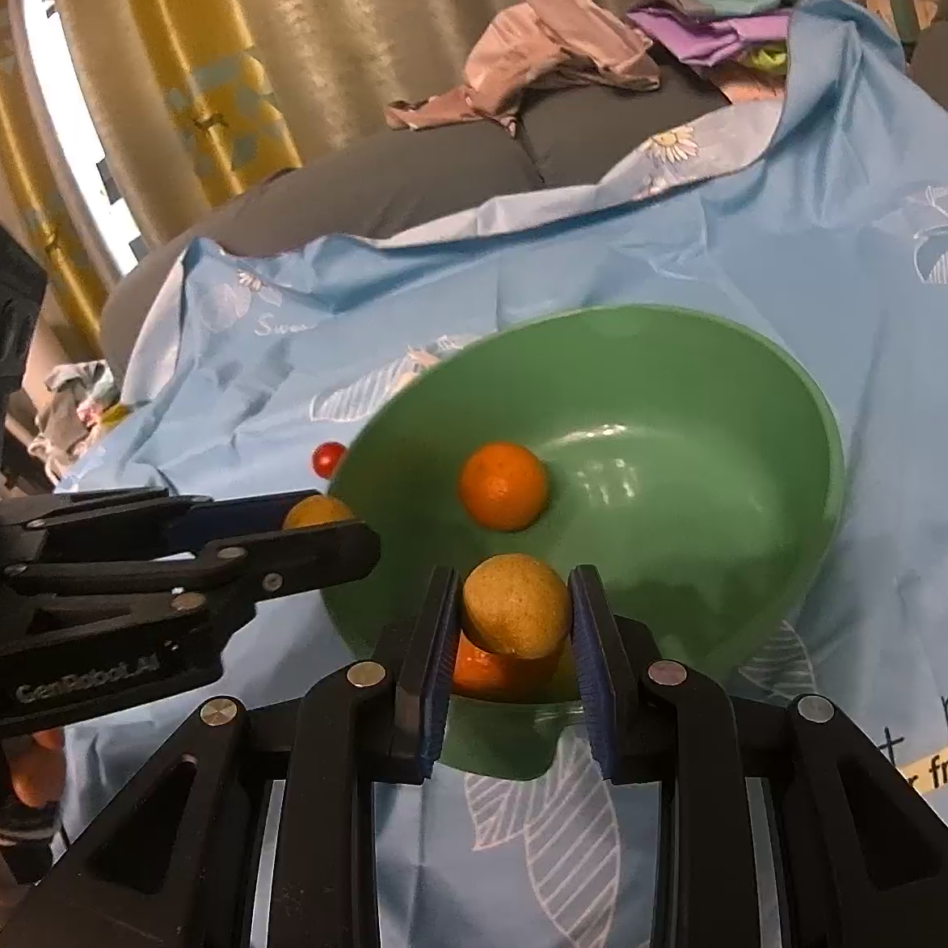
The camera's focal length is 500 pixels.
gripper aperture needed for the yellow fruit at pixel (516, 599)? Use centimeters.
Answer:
2.4
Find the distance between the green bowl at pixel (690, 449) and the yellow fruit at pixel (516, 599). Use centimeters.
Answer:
17.0
